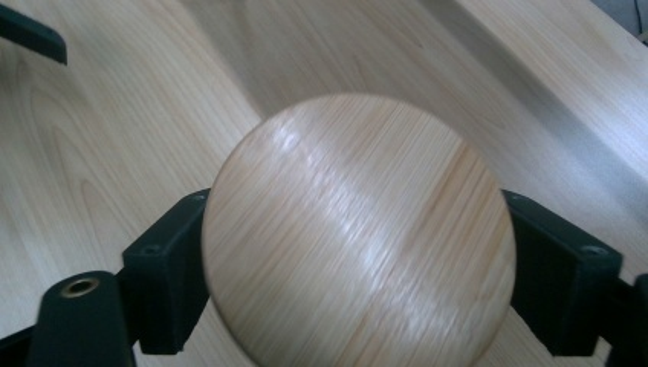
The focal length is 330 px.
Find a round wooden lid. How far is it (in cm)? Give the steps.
Pixel: (358, 250)
Endpoints: (203, 229), (511, 231)
Apparent size = √((511 − 203)² + (231 − 229)²) = 308 px
Physical size ≈ 6.7 cm
Distance from the camera = focal length × physical size ÷ apparent size = 330 × 6.7 ÷ 308 = 7.2 cm
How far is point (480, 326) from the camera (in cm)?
6.5
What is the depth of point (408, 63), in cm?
29.0
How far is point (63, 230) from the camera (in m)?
0.219
